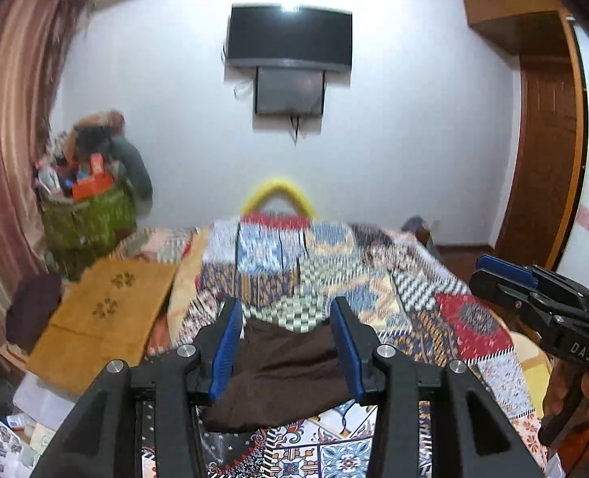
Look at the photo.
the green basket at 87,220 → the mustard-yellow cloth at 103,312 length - 0.886 metres
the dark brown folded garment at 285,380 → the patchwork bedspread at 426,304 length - 0.361 metres
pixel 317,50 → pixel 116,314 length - 1.546 metres
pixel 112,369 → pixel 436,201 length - 2.082 metres
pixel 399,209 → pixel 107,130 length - 2.042 metres
